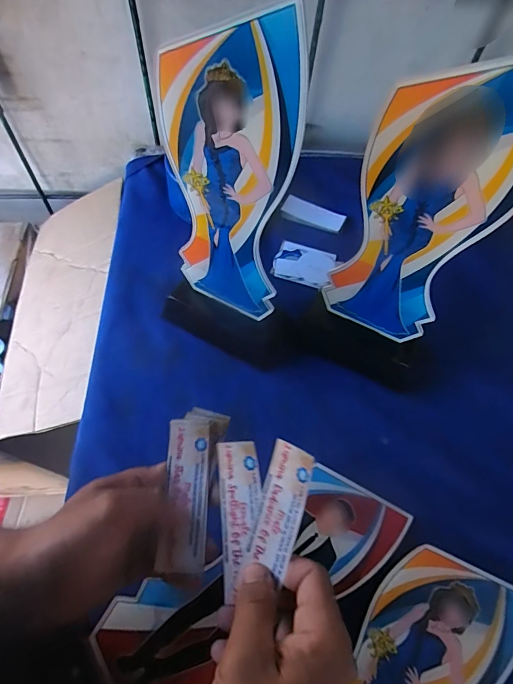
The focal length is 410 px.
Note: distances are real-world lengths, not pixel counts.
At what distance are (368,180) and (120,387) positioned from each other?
297 millimetres

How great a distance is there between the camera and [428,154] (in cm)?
25.8

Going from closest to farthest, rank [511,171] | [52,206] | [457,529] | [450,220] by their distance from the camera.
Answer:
1. [511,171]
2. [450,220]
3. [457,529]
4. [52,206]

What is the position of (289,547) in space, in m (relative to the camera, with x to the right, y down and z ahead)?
(0.021, 0.130, 0.258)

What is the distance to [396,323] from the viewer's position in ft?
1.288

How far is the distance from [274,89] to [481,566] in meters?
0.400

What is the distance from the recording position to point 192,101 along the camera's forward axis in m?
0.257

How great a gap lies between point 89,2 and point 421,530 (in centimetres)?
66.0

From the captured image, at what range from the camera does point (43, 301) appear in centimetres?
56.1

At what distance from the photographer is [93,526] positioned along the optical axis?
0.801 ft

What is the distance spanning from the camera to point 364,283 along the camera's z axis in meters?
0.370

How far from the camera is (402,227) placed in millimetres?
306

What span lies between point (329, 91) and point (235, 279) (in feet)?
1.211

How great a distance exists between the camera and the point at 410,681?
30.4 centimetres

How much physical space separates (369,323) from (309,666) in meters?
0.287

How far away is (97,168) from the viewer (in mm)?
665

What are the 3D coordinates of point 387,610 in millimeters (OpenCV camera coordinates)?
(104, 214, 326)

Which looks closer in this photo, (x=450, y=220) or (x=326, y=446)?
(x=450, y=220)

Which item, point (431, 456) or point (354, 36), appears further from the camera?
point (354, 36)

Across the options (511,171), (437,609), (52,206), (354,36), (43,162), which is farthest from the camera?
(52,206)

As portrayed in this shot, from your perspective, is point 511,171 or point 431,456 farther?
point 431,456

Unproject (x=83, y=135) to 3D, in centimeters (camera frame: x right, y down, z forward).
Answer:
(-26.0, -30.9, 61.3)

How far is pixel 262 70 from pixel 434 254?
17.8 cm
